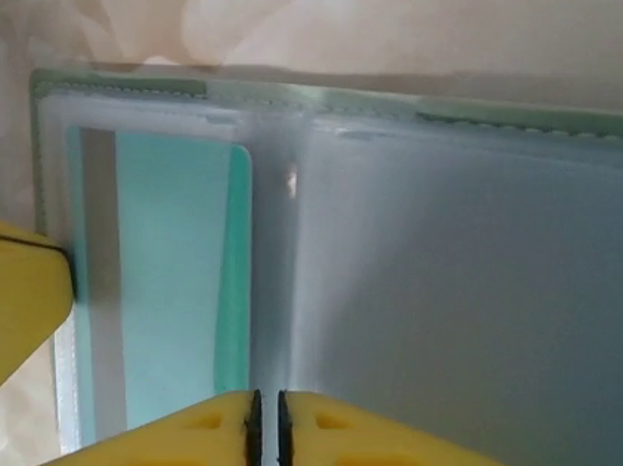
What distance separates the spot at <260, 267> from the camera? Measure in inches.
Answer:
From the lens, the spot at <260, 267> is about 4.1in away.
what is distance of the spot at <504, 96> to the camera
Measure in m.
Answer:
The spot at <504, 96> lies at roughly 0.081m from the camera.
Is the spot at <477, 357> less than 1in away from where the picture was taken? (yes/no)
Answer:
No
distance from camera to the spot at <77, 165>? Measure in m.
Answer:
In this image, the depth of the spot at <77, 165> is roughly 0.130m.
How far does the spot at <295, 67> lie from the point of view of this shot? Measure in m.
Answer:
In camera coordinates, the spot at <295, 67> has a depth of 0.098m.
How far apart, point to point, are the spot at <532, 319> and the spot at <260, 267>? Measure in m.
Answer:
In the real scene, the spot at <532, 319> and the spot at <260, 267> are separated by 0.046m, point to point.
